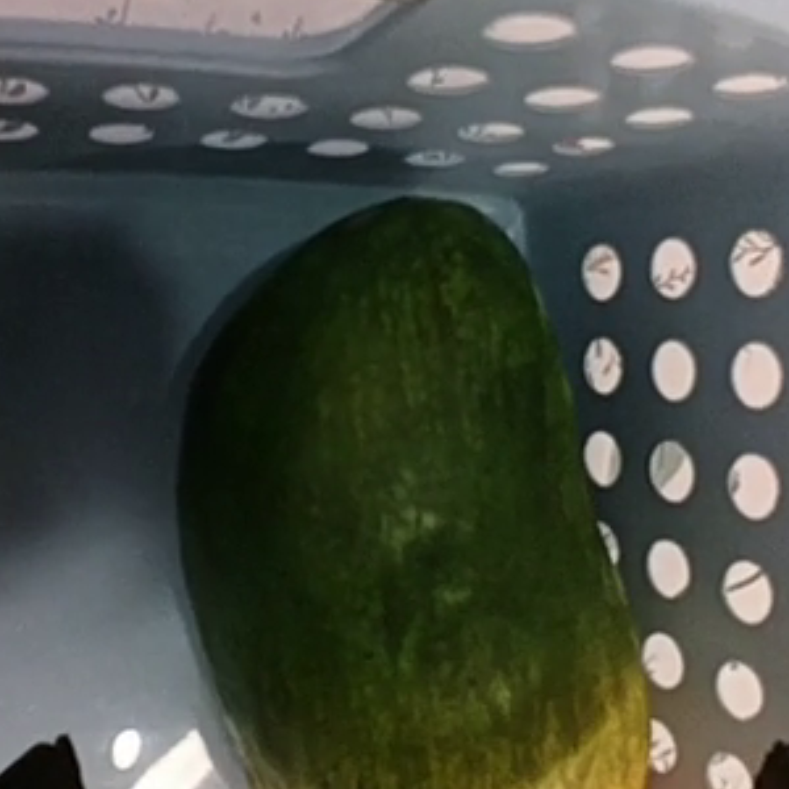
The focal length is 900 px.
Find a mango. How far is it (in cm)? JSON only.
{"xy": [387, 543], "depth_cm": 9.3}
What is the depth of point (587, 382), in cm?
14.1
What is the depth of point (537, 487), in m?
0.101
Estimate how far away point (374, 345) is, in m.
0.097
